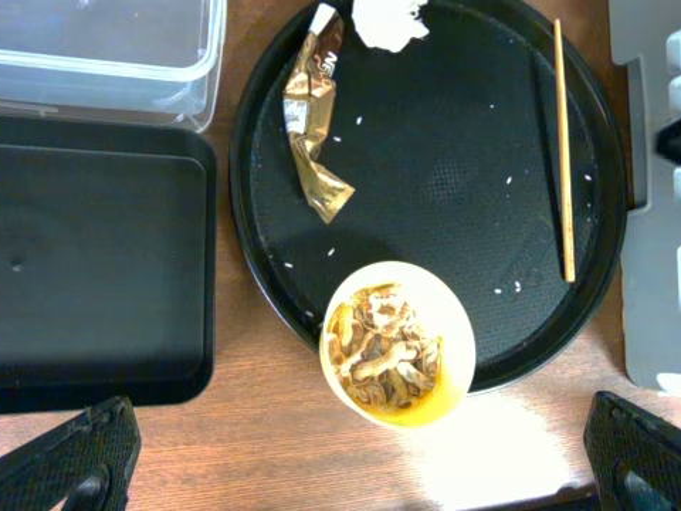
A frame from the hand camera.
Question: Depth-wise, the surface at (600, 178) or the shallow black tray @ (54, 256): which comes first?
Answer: It looks like the shallow black tray @ (54, 256) is nearer.

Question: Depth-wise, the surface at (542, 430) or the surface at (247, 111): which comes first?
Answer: It looks like the surface at (247, 111) is nearer.

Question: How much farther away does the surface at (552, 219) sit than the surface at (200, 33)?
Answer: 0.06 meters farther.

